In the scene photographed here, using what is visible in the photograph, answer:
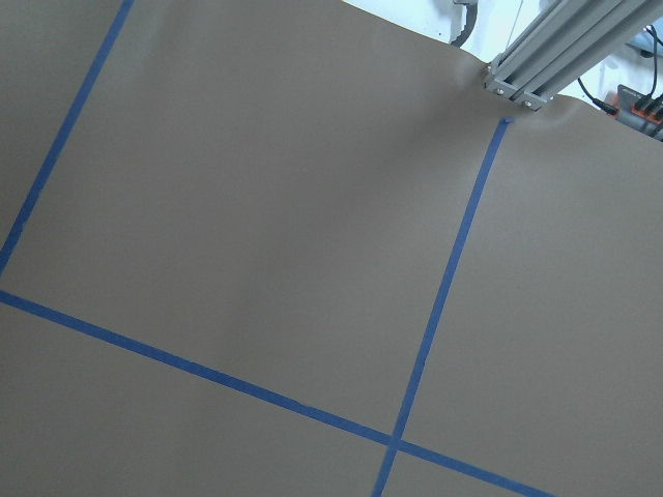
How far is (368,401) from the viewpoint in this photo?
46.2 centimetres

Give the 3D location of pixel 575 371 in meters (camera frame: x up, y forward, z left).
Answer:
(-0.122, 0.491, -0.248)

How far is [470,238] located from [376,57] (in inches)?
8.35

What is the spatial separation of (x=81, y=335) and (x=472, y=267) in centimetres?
38.0

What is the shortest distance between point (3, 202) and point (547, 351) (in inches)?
21.45

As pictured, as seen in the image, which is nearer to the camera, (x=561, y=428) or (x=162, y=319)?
(x=162, y=319)

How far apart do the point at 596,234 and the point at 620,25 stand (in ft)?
0.71

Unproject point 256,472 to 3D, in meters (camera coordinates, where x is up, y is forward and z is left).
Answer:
(-0.204, 0.443, 0.069)

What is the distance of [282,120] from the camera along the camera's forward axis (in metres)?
0.48

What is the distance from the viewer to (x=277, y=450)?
0.45 metres

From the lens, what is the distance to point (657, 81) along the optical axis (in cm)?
61.5

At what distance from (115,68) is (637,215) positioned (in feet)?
1.84

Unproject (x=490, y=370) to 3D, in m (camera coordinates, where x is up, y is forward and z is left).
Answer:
(-0.119, 0.481, -0.158)

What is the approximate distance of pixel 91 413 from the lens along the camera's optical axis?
0.43 meters

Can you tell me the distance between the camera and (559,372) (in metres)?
0.49

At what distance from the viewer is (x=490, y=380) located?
479mm

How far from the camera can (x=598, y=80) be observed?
622mm

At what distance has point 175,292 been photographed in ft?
1.49

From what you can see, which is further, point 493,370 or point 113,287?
point 493,370

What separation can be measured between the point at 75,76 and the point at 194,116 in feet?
0.39
